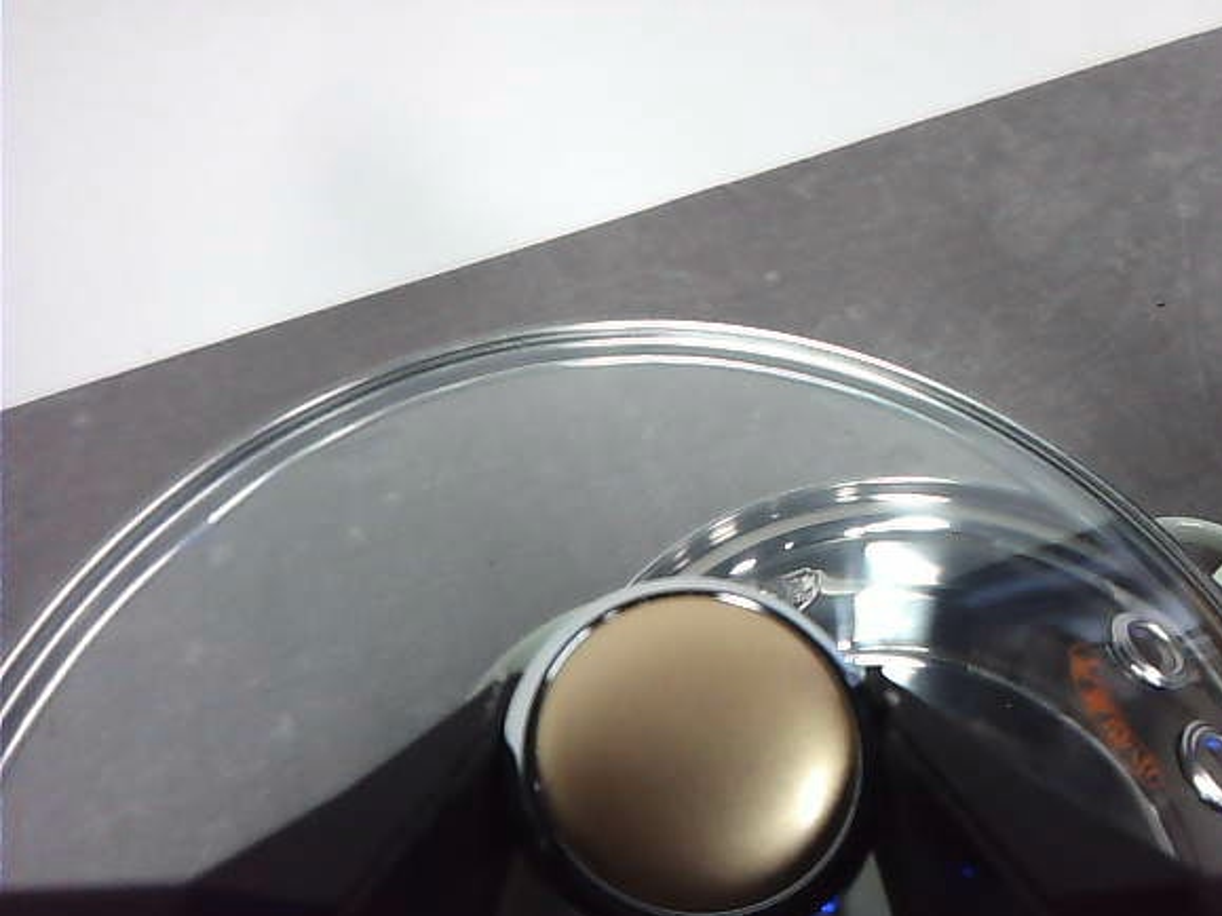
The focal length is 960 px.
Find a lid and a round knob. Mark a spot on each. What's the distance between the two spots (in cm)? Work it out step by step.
Lid: at (317, 596), depth: about 16.6 cm
Round knob: at (697, 729), depth: about 10.4 cm
Gap across the image: about 6.6 cm
Depth gap = 16.6 - 10.4 = 6.2 cm
Straight-line distance = sqrt(gap across the image^2 + depth gap^2) = sqrt(6.6^2 + 6.2^2) = 9.1 cm
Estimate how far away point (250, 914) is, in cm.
6.6
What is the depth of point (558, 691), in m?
0.107
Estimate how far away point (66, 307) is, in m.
0.641
